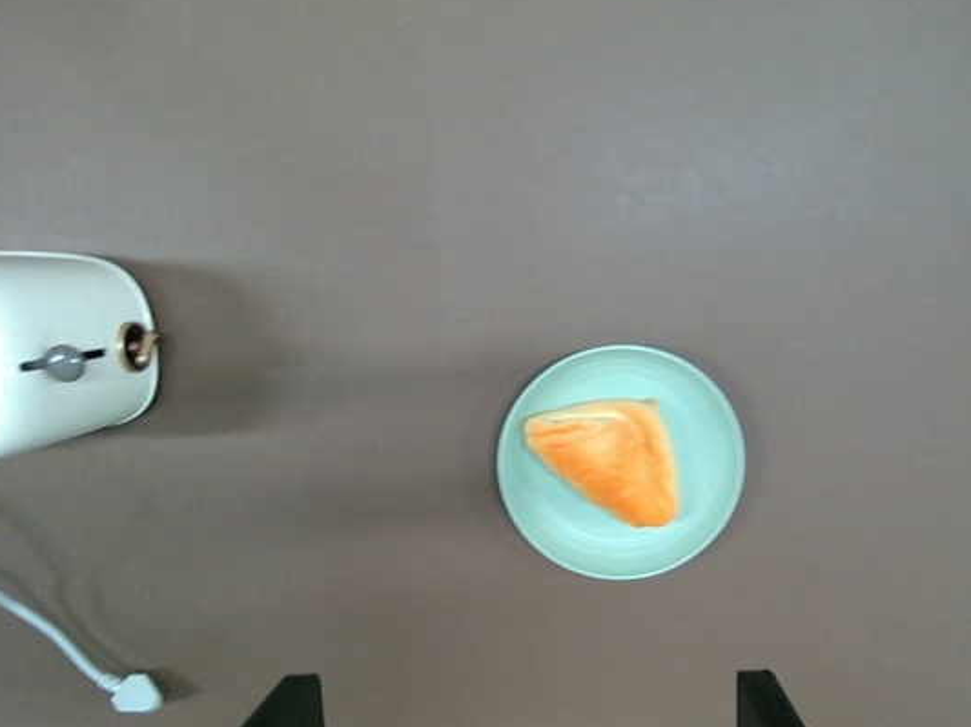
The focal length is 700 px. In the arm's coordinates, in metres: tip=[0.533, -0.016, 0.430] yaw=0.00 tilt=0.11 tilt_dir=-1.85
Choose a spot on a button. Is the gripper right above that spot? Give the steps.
Button: at (62, 363)
Spot straight below the gripper: (585, 370)
Offset right in the picture ≈ -0.334 m
Offset up in the picture ≈ 0.031 m
Picture right, in the arm's axes = (cos(yaw), sin(yaw)) = (cos(0.00), sin(0.00)) = (1.000, 0.000)
Picture up, in the arm's axes = (-sin(yaw), cos(yaw)) = (0.000, 1.000)
Move = offset right · picture right + offset up · picture up = -0.334 · (1.000, 0.000) + 0.031 · (0.000, 1.000) = (-0.334, 0.031) m
New position = tip + move = (0.533, -0.016) + (-0.334, 0.031) = (0.199, 0.015) m
Distance to move = √((-0.334)² + 0.031²) = 0.335 m
Lined up (within 0.02 m)? 0.335 ≥ 0.02, so no
